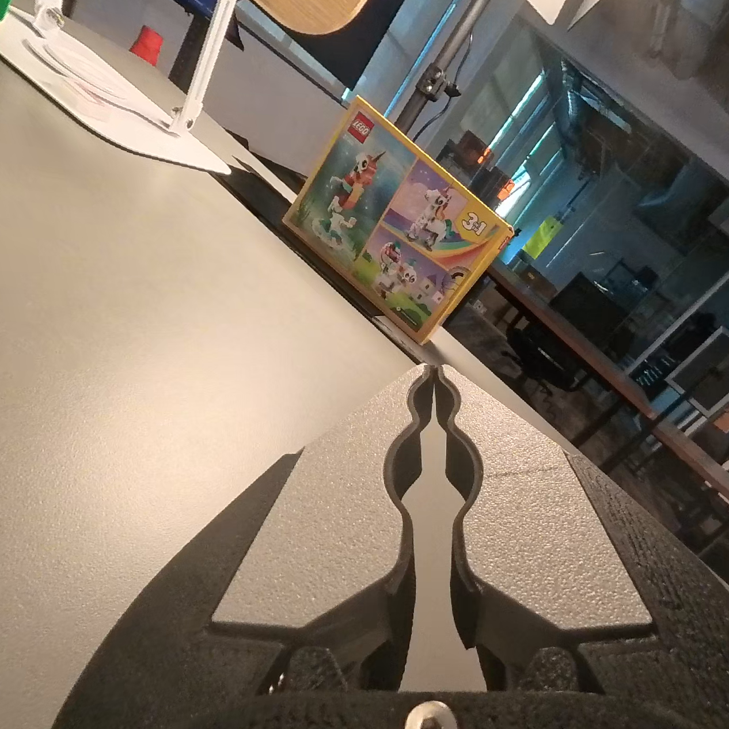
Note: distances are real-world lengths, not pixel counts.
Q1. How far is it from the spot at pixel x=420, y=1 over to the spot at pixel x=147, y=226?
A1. 4.90 metres.

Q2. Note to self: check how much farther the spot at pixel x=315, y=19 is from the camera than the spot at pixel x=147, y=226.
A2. 0.08 metres.

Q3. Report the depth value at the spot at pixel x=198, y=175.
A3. 0.48 metres.

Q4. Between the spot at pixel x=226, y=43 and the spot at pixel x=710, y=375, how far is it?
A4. 3.33 metres.

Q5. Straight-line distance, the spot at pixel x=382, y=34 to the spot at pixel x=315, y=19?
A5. 1.96 metres.

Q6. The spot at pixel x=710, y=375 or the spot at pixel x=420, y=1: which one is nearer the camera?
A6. The spot at pixel x=710, y=375.

